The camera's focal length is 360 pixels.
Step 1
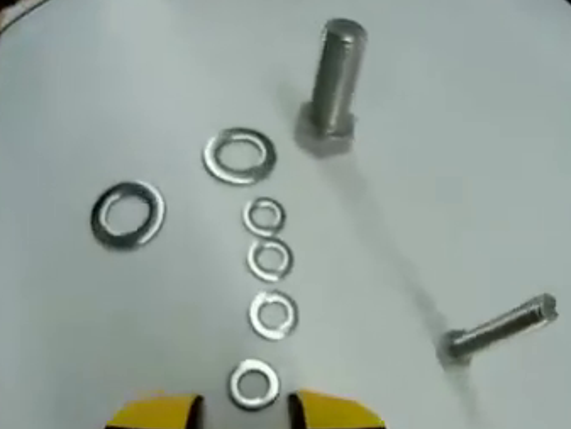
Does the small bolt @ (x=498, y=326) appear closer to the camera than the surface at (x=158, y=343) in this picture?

Yep

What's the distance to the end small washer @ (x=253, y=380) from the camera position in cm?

12.3 centimetres

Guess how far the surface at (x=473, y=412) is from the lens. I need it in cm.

12.2 centimetres

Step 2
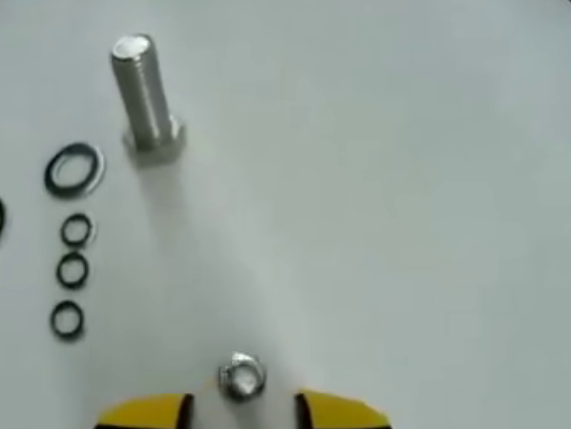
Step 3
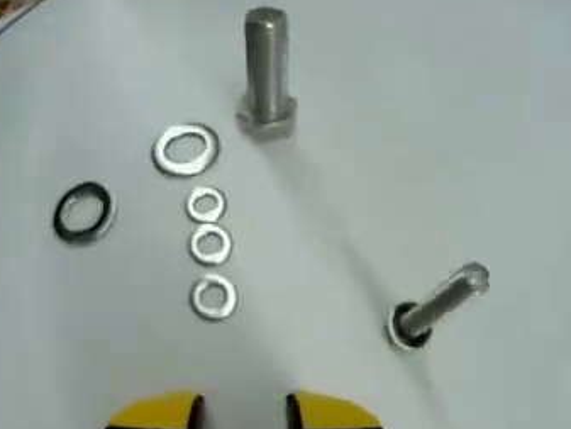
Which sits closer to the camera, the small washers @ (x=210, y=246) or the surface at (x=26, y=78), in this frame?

The small washers @ (x=210, y=246)

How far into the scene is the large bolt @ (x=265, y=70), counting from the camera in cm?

15.6 centimetres

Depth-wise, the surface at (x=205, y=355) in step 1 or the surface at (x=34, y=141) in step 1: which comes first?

The surface at (x=205, y=355) in step 1

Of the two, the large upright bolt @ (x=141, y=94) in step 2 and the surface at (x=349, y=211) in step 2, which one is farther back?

The surface at (x=349, y=211) in step 2

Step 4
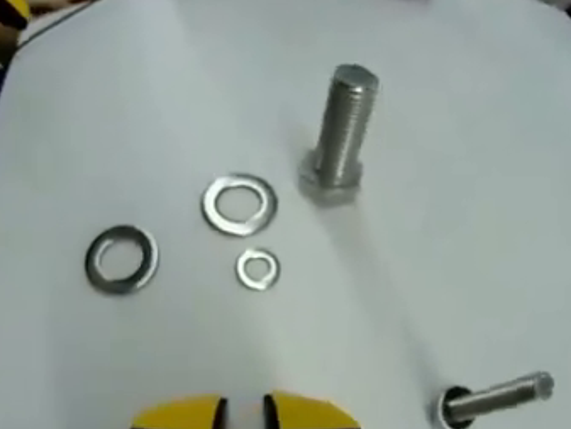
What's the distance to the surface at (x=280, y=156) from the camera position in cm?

19.4 centimetres

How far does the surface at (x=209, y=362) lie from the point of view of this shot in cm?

12.9 centimetres

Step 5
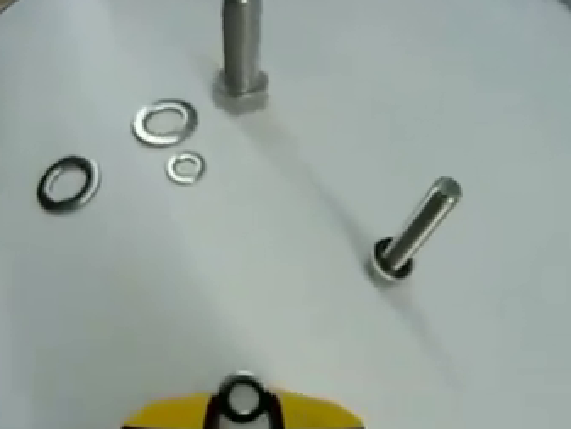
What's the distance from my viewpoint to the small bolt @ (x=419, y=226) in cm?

11.8 centimetres

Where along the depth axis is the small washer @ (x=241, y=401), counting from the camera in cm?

11.7 centimetres

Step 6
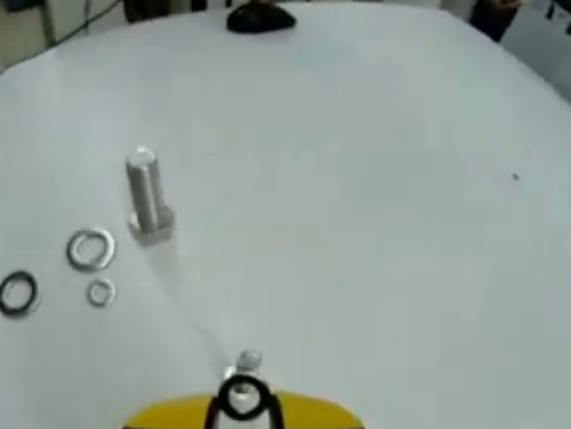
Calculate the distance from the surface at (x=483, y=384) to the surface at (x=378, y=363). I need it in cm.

9.1 centimetres

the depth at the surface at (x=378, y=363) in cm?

21.1 centimetres

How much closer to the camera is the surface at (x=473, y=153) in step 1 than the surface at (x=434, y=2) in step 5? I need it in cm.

13.4 centimetres

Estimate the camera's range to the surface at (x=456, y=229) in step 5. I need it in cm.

16.9 centimetres

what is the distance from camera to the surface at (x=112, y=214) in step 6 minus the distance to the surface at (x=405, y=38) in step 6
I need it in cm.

-34.3 centimetres

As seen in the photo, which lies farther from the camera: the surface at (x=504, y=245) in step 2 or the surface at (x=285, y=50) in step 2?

The surface at (x=285, y=50) in step 2

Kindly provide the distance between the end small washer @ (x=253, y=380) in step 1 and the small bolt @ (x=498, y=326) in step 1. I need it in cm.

9.2 centimetres

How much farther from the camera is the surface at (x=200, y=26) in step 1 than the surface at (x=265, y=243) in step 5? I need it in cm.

9.4 centimetres

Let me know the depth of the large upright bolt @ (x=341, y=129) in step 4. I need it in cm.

14.6 centimetres

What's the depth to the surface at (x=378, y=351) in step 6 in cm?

21.6 centimetres

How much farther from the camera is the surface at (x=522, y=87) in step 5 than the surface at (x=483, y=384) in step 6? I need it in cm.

5.1 centimetres

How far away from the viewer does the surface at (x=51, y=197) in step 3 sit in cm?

16.4 centimetres

